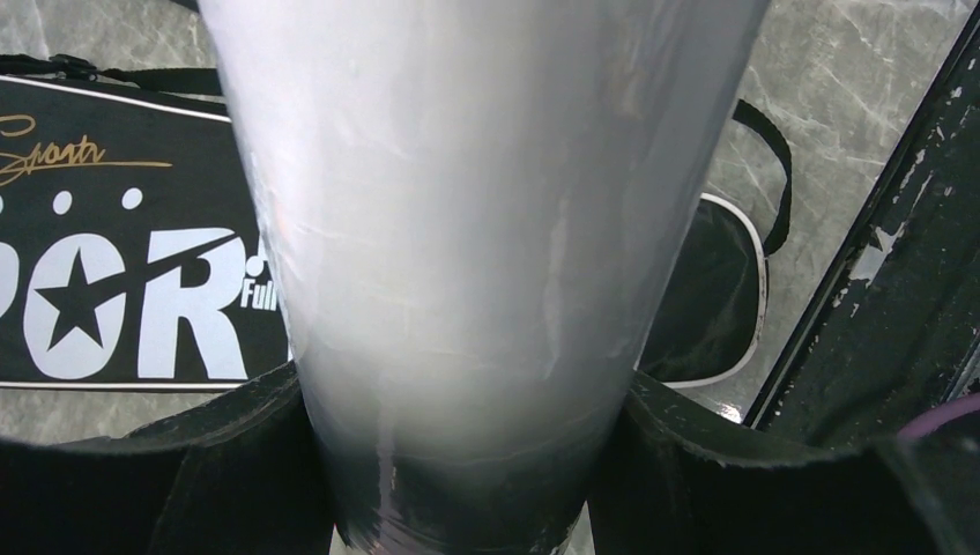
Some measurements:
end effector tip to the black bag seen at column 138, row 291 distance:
12.0 in
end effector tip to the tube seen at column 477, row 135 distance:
4.1 in
